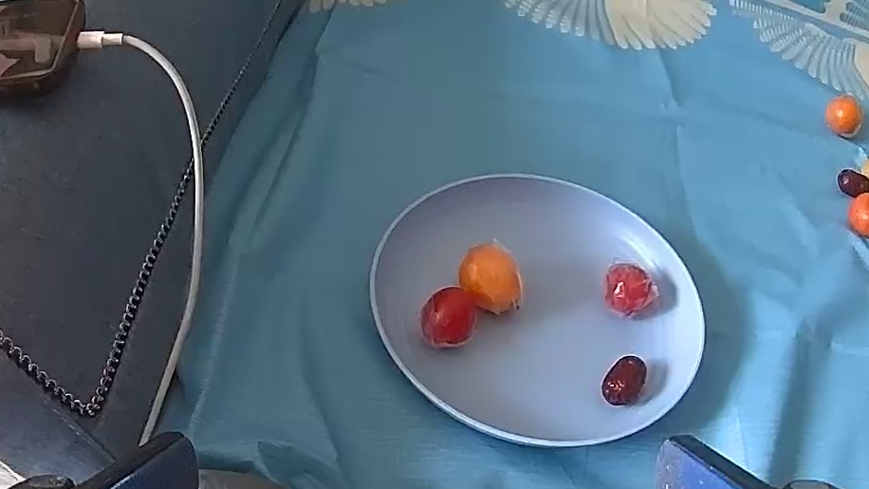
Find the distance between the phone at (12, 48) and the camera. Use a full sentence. The phone at (12, 48) has a depth from the camera of 11.2 inches.
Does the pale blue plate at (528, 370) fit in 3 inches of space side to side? nope
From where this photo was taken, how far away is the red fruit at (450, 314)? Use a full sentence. Looking through the camera, the red fruit at (450, 314) is about 15.1 inches away.
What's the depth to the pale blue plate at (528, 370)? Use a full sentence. Seen from the camera, the pale blue plate at (528, 370) lies at a depth of 15.4 inches.
